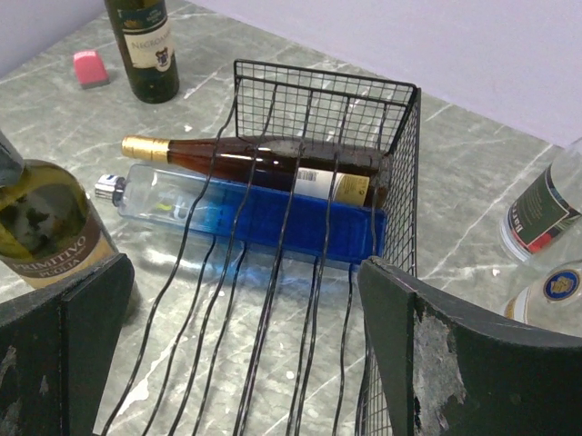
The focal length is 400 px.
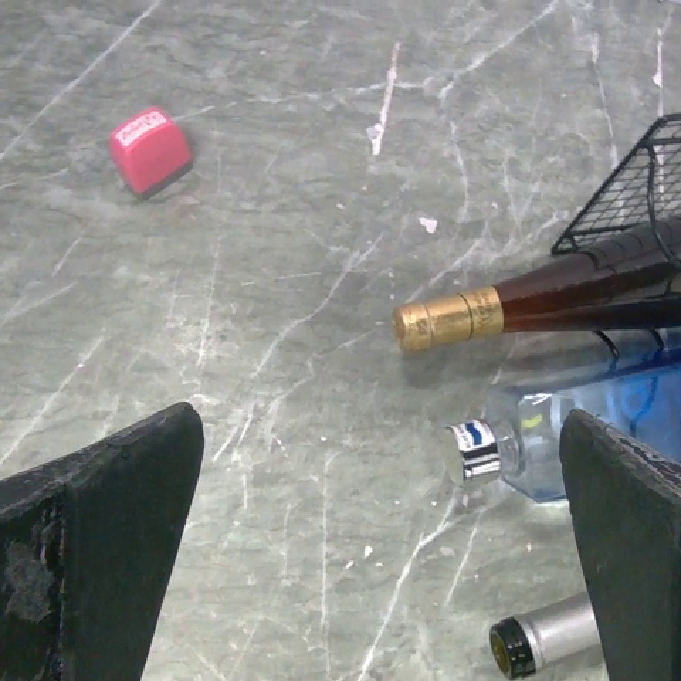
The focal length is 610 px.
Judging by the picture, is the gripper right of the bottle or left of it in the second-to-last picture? right
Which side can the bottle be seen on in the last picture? right
